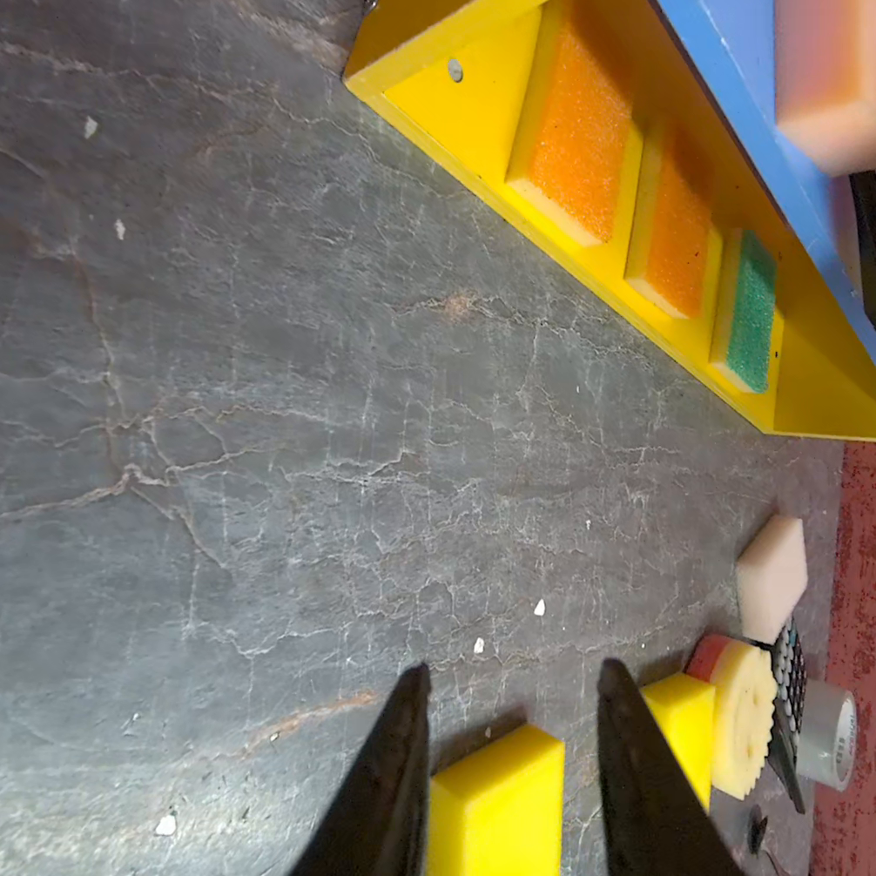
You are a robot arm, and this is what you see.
[request] Drawing a vertical divider line midway between the orange sponge at (576, 111) and the green-topped sponge at (744, 322), which side of it is the green-topped sponge at (744, 322) on, right or left?
[reply] right
[request] From the viewpoint of someone looking back toward the camera, is the green-topped sponge at (744, 322) left of the orange sponge at (576, 111)?
[reply] yes
[request] If the green-topped sponge at (744, 322) and the orange sponge at (576, 111) were towed in a line straight toward the camera, would the green-topped sponge at (744, 322) be in front?
[reply] no
